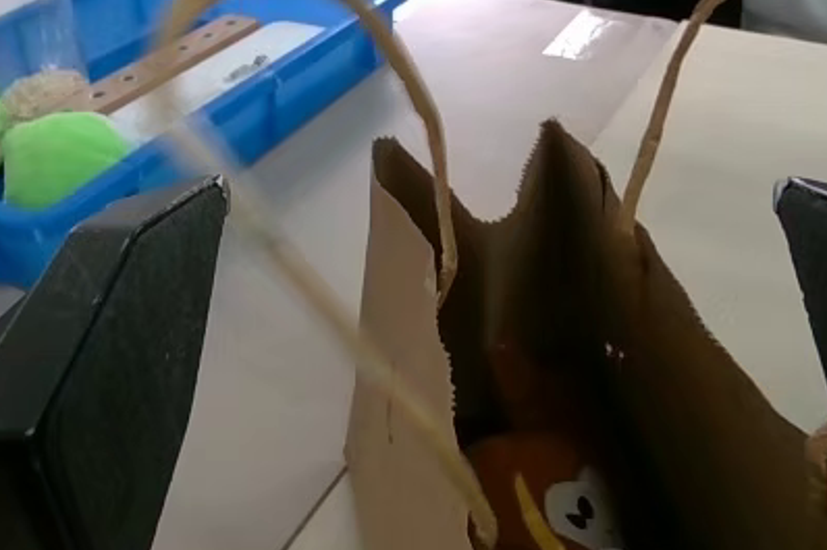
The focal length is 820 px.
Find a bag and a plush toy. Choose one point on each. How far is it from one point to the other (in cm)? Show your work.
Bag: pixel (570, 254), depth ≈ 27.2 cm
Plush toy: pixel (52, 152), depth ≈ 43.2 cm
Offset in the image plane ≈ 25.0 cm
Depth offset = 43.2 - 27.2 = 16.0 cm
Total distance = sqrt(offset in the image plane^2 + depth offset^2) = sqrt(25.0^2 + 16.0^2) = 29.7 cm
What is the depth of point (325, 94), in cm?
59.1
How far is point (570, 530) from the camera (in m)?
0.256
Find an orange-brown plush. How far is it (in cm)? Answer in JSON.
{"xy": [547, 495], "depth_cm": 26.4}
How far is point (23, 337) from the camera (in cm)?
6.5
